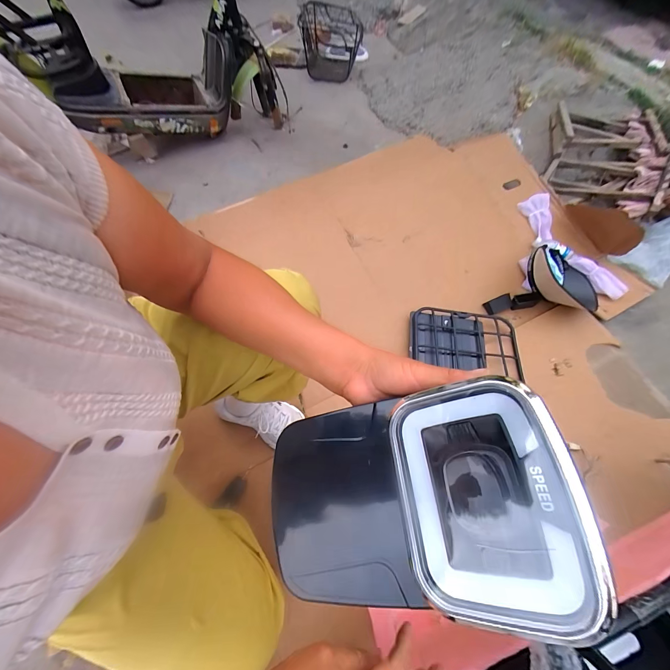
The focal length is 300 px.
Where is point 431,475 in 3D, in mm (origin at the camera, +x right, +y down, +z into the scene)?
(71, 103, 217)

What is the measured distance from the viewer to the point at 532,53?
5.168 ft

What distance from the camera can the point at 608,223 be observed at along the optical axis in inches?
40.72

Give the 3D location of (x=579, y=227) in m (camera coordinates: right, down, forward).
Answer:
(0.914, -0.404, 1.112)

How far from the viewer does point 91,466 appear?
20.7cm

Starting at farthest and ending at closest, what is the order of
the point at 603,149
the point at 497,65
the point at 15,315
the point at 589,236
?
the point at 497,65, the point at 603,149, the point at 589,236, the point at 15,315

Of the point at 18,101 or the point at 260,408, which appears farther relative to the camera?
the point at 260,408

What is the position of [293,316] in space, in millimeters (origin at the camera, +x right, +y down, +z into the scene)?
(-44, -20, 321)

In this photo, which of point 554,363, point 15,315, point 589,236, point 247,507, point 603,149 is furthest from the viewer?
point 603,149

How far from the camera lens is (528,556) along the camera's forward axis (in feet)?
0.58

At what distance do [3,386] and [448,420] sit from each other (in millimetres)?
263

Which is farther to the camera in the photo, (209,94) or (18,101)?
(209,94)

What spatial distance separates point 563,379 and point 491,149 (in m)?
0.95

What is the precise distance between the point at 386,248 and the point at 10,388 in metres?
0.96

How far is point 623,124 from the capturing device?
1259 mm

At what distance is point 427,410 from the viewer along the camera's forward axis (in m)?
0.22

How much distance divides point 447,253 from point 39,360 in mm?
1059

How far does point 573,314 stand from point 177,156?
1554 mm

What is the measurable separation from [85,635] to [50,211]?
51.0 centimetres

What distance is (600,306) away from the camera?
94.8 centimetres

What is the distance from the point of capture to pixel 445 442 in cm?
21.7

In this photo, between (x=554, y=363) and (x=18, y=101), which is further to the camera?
(x=554, y=363)

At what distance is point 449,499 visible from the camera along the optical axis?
0.681ft
